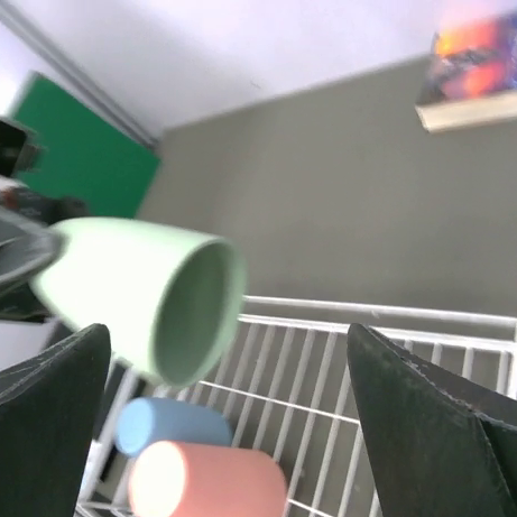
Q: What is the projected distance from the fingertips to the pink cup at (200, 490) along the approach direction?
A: about 0.3in
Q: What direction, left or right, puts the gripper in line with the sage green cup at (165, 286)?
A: left
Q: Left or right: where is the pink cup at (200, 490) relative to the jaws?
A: left
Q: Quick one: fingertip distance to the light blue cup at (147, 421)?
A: about 11.7in
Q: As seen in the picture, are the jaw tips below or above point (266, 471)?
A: above
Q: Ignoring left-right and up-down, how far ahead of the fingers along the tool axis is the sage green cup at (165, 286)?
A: about 1.4in
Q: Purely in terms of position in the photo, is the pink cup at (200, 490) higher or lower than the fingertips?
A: lower
